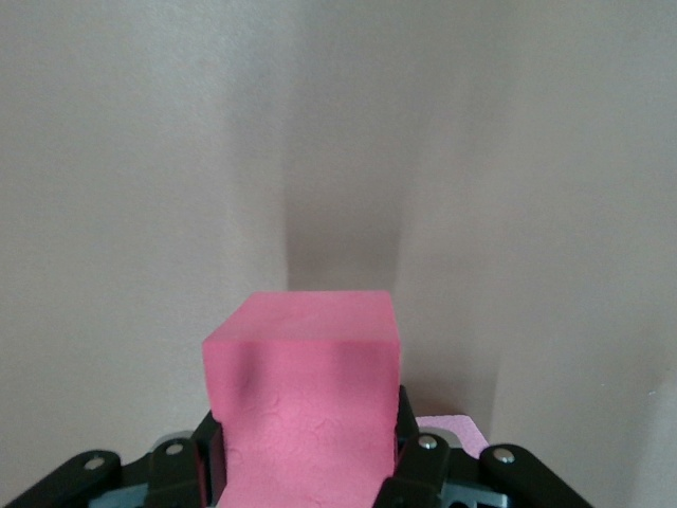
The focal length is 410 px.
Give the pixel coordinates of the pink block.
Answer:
(452, 428)

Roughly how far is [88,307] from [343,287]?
14.2 centimetres

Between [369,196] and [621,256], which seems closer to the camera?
[369,196]

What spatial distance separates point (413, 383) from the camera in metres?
0.255

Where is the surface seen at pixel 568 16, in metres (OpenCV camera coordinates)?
(0.120, -0.127, 0.215)

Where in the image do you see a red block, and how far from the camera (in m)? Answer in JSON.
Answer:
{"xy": [300, 385], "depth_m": 0.119}

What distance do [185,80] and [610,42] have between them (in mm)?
226

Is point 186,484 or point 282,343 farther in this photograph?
point 282,343

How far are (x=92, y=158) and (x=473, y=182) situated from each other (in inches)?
8.00

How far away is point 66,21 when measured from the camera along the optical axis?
192mm

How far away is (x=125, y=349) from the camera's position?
0.231 metres

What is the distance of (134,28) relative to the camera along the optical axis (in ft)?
0.641

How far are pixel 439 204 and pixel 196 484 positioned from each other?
18.4 cm

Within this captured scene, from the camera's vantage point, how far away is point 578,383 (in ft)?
0.887

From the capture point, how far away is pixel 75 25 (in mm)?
193

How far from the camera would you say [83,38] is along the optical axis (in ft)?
0.637

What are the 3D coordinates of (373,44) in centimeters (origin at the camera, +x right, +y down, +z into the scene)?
(1.7, -10.8, 20.8)

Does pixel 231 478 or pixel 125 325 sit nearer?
pixel 231 478

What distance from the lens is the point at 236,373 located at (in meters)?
0.119
